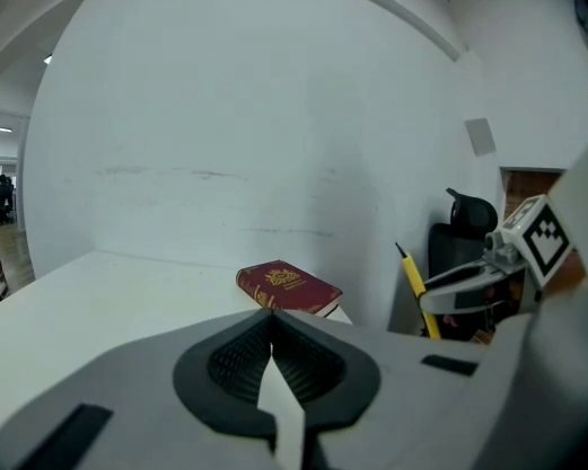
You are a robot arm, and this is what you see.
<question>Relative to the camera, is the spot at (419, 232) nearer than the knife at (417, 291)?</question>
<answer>no</answer>
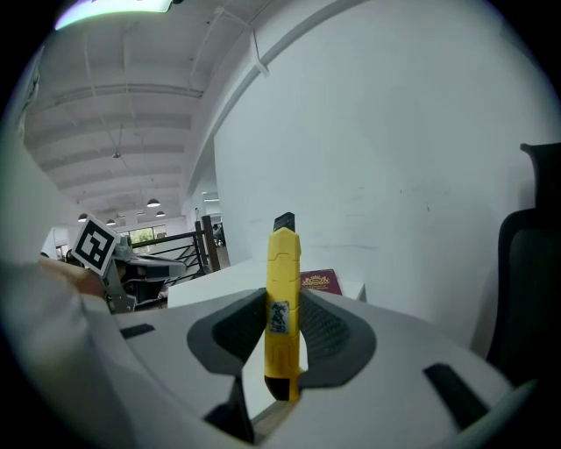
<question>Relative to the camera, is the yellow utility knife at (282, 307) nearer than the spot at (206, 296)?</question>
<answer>yes</answer>
